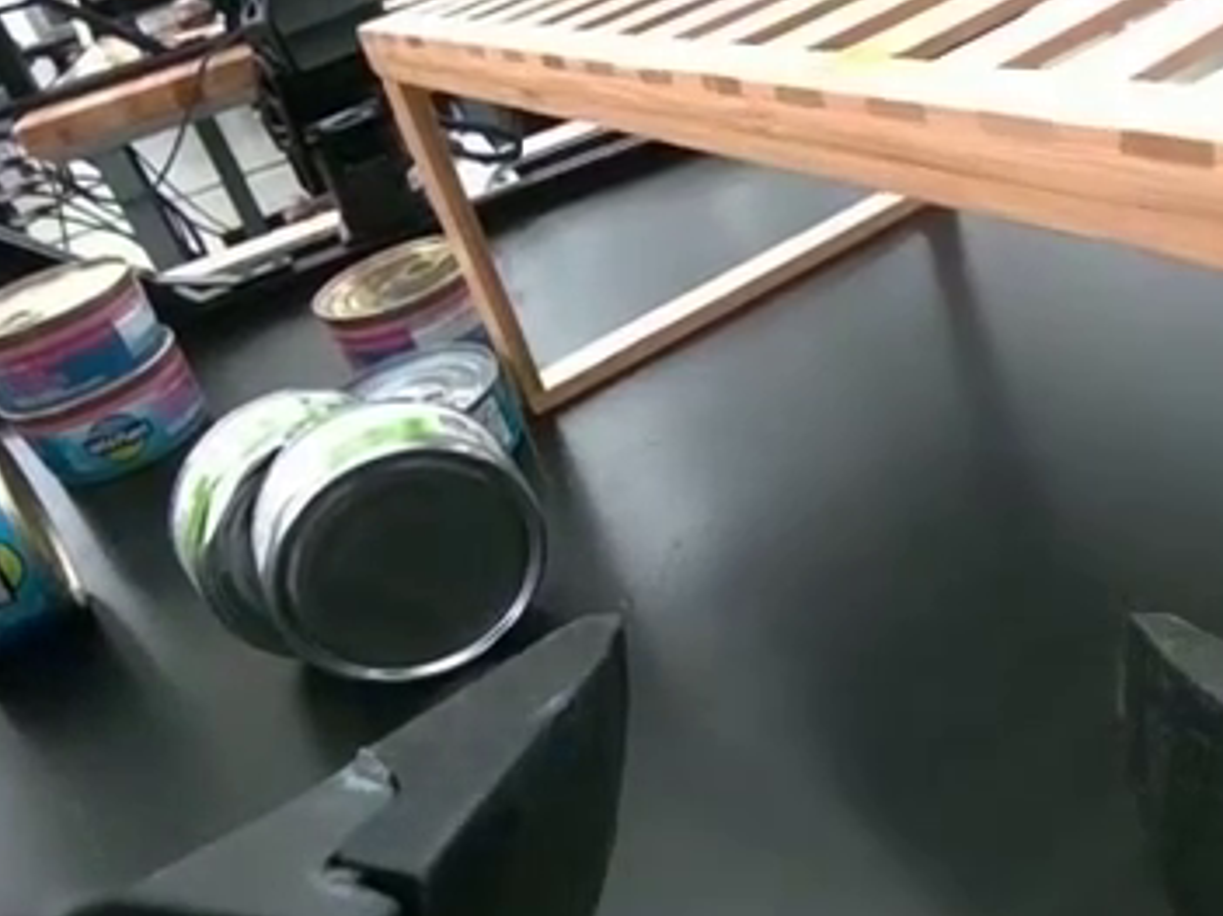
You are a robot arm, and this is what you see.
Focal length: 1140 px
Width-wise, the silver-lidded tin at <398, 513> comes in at 82mm.
